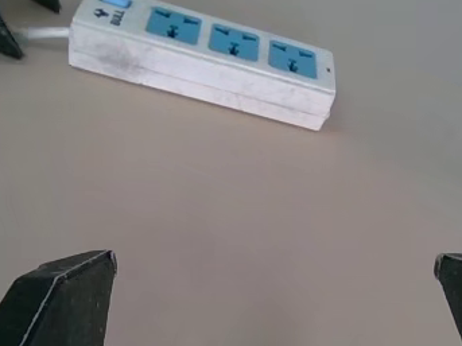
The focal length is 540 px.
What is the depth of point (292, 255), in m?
0.30
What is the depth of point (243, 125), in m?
0.36
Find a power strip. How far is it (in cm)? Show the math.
Position in the image: (128, 37)
Opposite edges: (73, 22), (334, 90)
Apparent size = √((334 - 73)² + (90 - 22)²) = 270 px
True size ≈ 17.3 cm
Distance = focal length × true size / apparent size = 540 × 17.3 / 270 = 34.6 cm
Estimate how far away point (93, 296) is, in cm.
9.1
